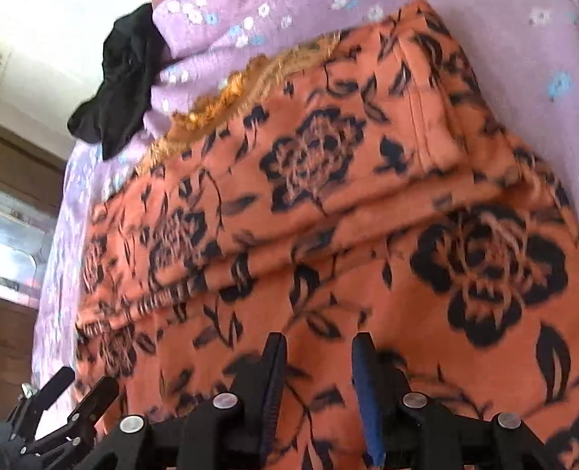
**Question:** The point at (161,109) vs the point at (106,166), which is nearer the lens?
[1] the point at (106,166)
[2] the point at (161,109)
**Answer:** 2

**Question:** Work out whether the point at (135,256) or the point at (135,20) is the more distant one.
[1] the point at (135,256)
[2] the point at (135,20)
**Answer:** 2

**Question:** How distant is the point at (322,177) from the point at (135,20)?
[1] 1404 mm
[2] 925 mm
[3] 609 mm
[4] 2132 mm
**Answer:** 3

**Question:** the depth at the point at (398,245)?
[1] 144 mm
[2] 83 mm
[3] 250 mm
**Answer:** 1

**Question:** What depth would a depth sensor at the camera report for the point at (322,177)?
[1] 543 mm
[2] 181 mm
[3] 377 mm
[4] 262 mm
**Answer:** 2

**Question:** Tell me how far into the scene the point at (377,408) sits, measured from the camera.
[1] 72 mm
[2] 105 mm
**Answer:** 1

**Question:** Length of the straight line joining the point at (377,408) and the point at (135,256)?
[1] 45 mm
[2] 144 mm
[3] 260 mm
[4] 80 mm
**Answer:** 3

